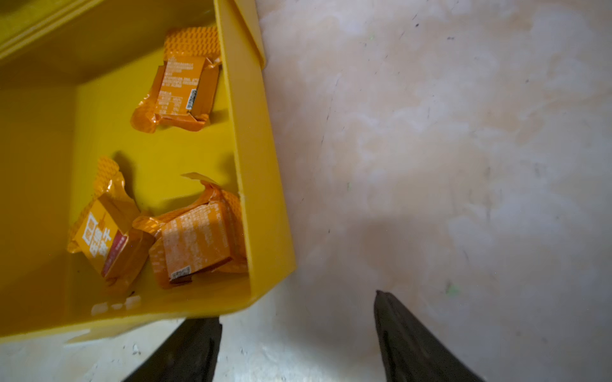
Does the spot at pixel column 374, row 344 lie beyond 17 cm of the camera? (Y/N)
N
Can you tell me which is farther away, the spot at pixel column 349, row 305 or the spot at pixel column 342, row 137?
the spot at pixel column 342, row 137
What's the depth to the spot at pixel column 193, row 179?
about 15.6 cm
